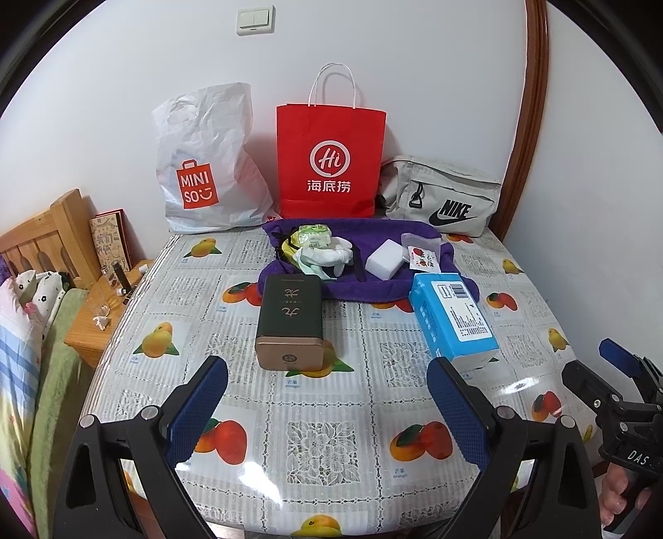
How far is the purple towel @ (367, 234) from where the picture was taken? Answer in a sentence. The purple towel @ (367, 234) sits about 55.3 centimeters away.
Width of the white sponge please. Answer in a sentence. It's about 5.3 centimeters across.
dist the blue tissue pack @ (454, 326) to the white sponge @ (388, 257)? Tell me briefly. Looks like 18.5 centimeters.
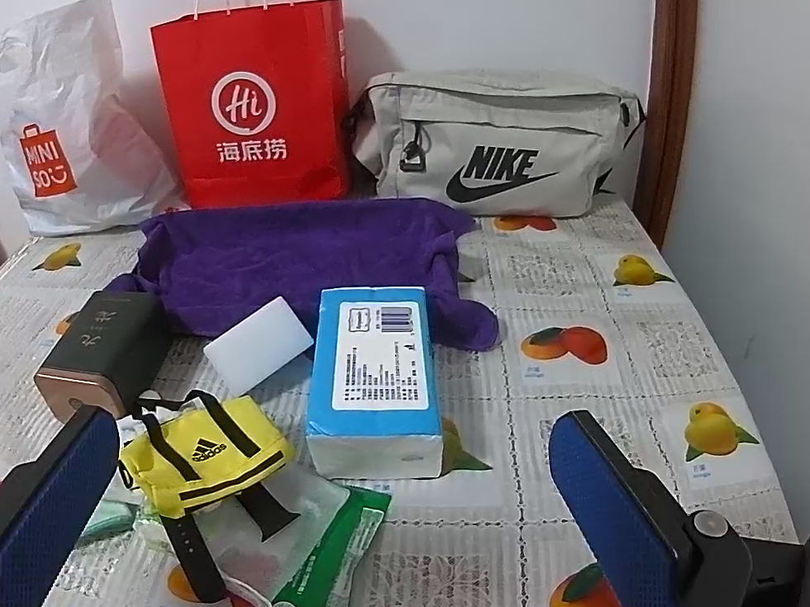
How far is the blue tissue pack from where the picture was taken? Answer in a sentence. The blue tissue pack sits about 32.4 centimeters away.
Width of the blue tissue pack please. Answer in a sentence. It's about 8.6 centimeters across.
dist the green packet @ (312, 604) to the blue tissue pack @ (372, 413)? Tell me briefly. Looks like 13.2 centimeters.
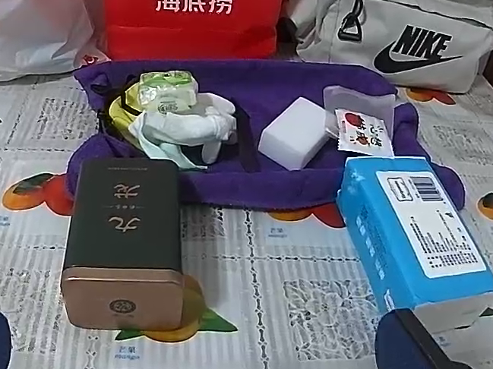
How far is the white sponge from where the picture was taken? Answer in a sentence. The white sponge sits about 45.2 centimeters away.
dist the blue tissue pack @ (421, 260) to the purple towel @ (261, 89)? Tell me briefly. Looks like 31.4 centimeters.
